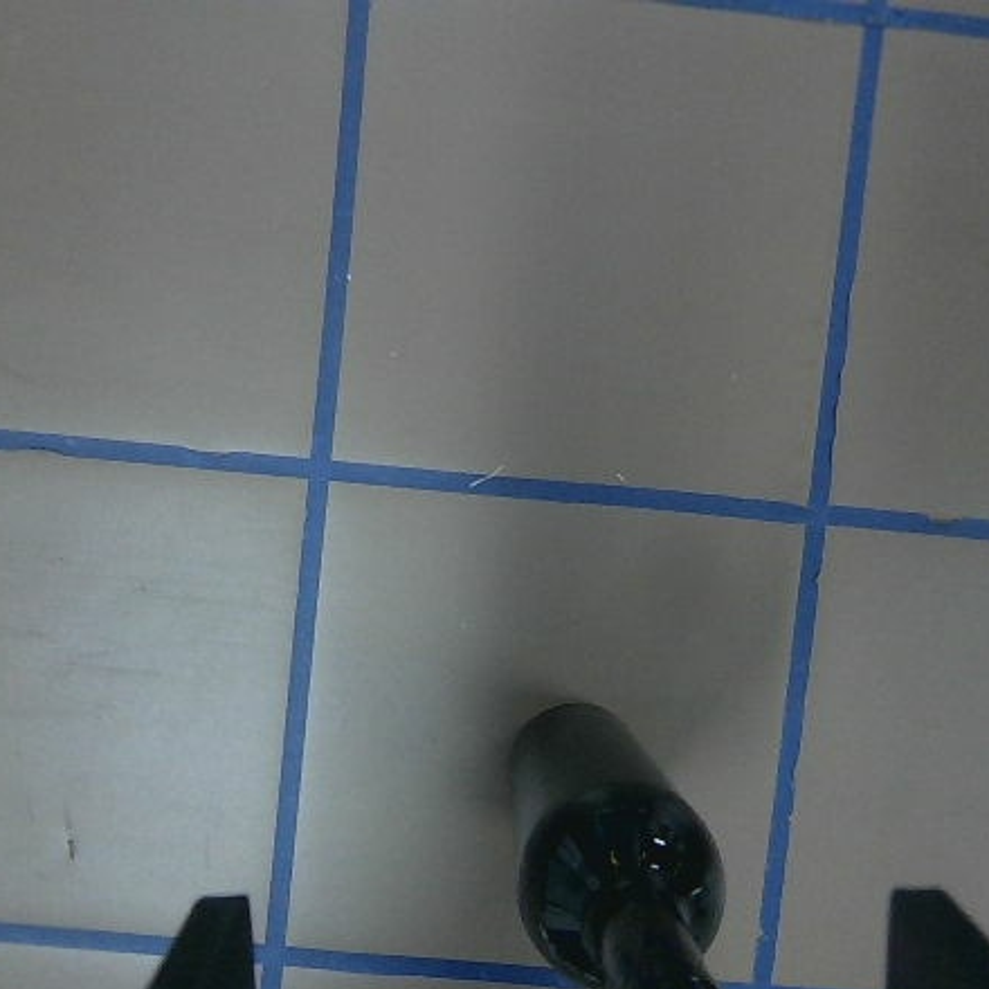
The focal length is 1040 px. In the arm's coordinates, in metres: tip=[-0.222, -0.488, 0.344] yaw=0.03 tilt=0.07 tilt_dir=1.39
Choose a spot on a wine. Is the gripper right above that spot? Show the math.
Wine: pixel (623, 886)
Going straight down, the gripper lands at: (498, 635)
Offset right in the picture ≈ 0.034 m
Offset up in the picture ≈ -0.058 m
Picture right, in the arm's axes = (cos(yaw), sin(yaw)) = (cos(0.03), sin(0.03)) = (1.000, 0.030)
Picture up, in the arm's axes = (-sin(yaw), cos(yaw)) = (-0.030, 1.000)
Move = offset right × picture right + offset up × picture up = 0.034 × (1.000, 0.030) + (-0.058) × (-0.030, 1.000) = (0.036, -0.057) m
New position = tip + move = (-0.222, -0.488) + (0.036, -0.057) = (-0.186, -0.545) m
Length of the move = √(0.036² + (-0.057)²) = 0.067 m
Lined up (within 0.02 m)? 0.067 ≥ 0.02, so no
